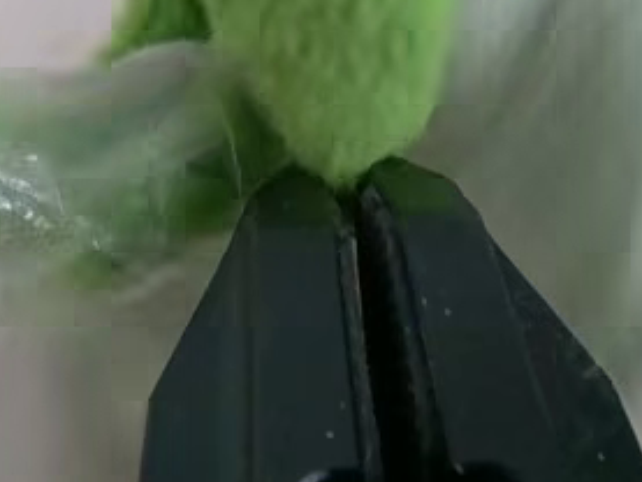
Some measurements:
The surface at <348, 86> is how far from the camera, in inches?
Its depth is about 3.3 inches.
Please verify whether the lens is less than 1.6 inches from the surface at <446, 26>.
No
What's the length of the vector from the surface at <416, 63> to the surface at <300, 184>, in inches?
roughly 0.6 inches
Based on this photo, what's the distance between the surface at <399, 256> and the surface at <348, 86>, in inches?
Looks like 0.7 inches.
Work out how far the surface at <300, 184> is from the camera's viewpoint. Report lengths in inches.
3.2 inches from the camera.
Find the depth of the surface at <416, 63>. Report lengths in inches.
Around 3.3 inches.
